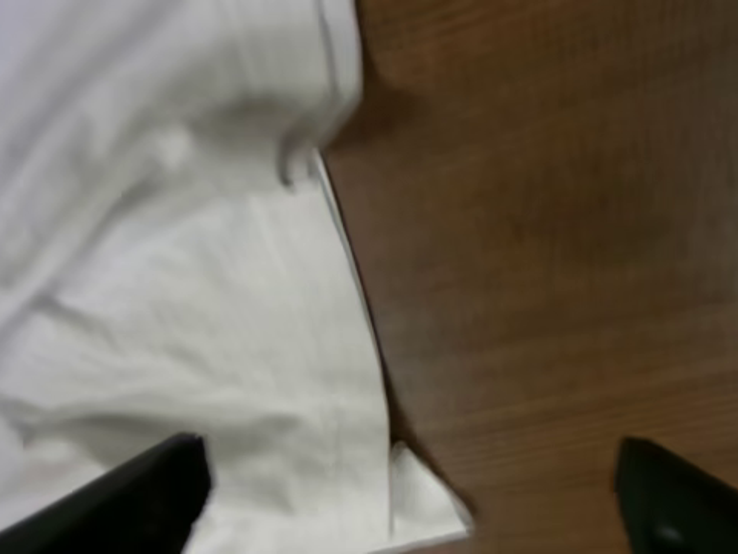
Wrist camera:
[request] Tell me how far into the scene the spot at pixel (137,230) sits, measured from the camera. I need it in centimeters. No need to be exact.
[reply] 18
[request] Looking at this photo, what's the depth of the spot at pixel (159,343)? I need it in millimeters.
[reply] 205
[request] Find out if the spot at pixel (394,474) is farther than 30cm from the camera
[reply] no
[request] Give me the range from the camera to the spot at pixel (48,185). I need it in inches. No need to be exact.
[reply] 7
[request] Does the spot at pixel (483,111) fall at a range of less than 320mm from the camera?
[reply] yes
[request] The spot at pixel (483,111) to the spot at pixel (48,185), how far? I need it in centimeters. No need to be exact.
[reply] 15
